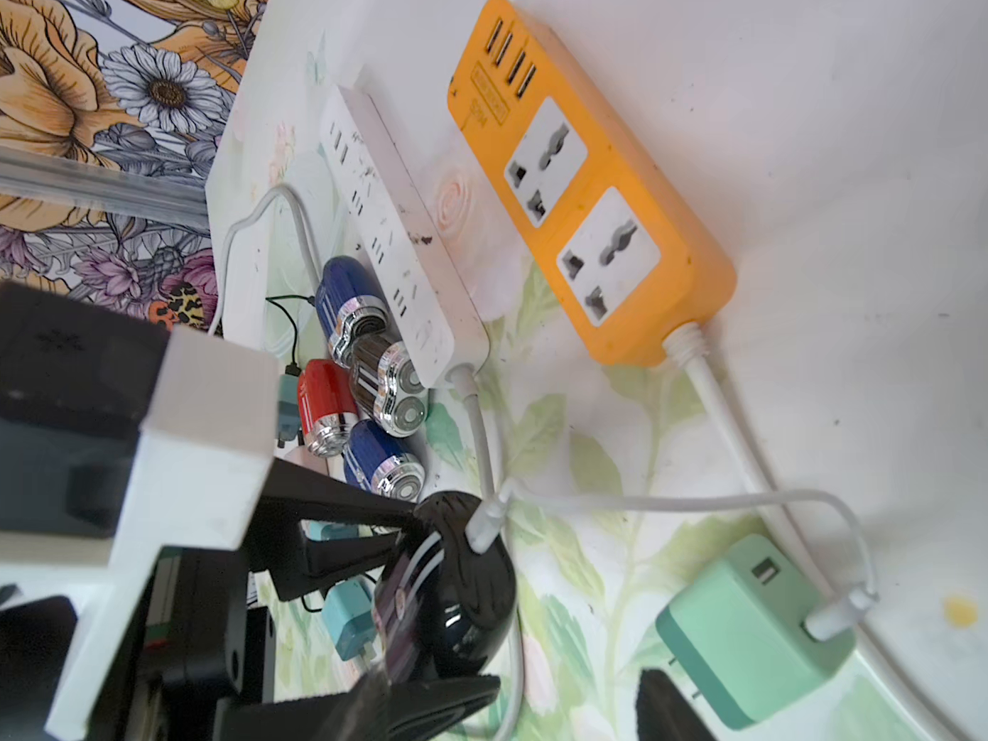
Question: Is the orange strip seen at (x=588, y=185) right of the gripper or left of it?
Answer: right

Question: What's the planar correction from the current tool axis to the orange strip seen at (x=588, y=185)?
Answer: right 3 cm, up 8 cm

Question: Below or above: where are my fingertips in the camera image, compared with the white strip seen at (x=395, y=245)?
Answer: below

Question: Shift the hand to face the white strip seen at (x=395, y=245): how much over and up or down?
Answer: left 7 cm, up 5 cm

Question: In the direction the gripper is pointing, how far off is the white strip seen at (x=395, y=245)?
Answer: approximately 23 cm

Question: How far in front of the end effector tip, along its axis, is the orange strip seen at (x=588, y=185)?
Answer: approximately 13 cm

